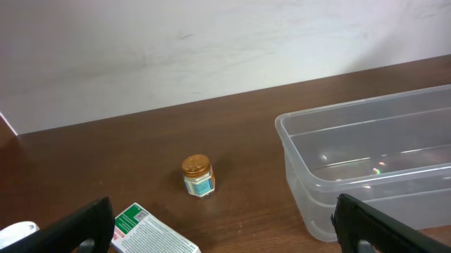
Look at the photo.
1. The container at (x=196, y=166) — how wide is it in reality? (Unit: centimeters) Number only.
4.1
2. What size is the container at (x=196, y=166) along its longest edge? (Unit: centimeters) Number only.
5.9
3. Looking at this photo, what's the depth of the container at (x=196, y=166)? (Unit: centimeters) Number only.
31.4
